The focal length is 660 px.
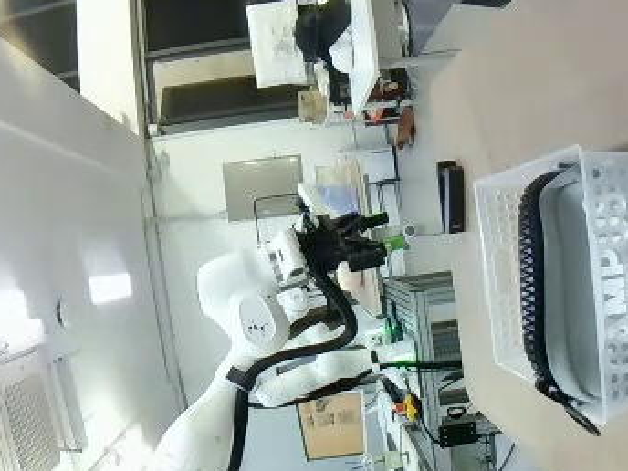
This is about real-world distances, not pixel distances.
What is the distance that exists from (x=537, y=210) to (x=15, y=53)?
12.015ft

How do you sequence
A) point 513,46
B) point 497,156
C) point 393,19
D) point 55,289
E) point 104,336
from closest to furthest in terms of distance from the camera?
point 513,46
point 497,156
point 393,19
point 55,289
point 104,336

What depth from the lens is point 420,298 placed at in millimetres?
2374

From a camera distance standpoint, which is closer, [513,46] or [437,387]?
[513,46]

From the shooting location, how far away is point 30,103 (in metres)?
3.632

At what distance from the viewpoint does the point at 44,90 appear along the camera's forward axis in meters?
3.893

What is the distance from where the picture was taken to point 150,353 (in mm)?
5311

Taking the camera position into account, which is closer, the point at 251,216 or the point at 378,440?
the point at 378,440

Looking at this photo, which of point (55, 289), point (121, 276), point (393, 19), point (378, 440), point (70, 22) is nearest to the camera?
point (393, 19)

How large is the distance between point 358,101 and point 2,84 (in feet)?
7.278

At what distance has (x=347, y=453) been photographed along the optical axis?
3182mm

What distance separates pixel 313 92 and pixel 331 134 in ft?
3.058

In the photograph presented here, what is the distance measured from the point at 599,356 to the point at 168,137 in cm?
591.1

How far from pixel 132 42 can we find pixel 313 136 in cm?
195.3

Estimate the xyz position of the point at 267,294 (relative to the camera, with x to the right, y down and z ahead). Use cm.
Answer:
(-7.1, 9.0, 100.5)

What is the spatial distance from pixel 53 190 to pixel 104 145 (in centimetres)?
124.9

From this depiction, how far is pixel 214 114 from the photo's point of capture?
20.412 ft

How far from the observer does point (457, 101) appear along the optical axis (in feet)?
3.338

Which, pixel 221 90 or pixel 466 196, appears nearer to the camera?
pixel 466 196

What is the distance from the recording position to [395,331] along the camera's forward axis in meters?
2.721

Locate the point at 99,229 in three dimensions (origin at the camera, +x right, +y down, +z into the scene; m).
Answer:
(-1.539, -0.071, 4.588)

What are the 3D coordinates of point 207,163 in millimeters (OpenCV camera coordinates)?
(-986, -674, 6038)

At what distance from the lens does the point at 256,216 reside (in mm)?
5951
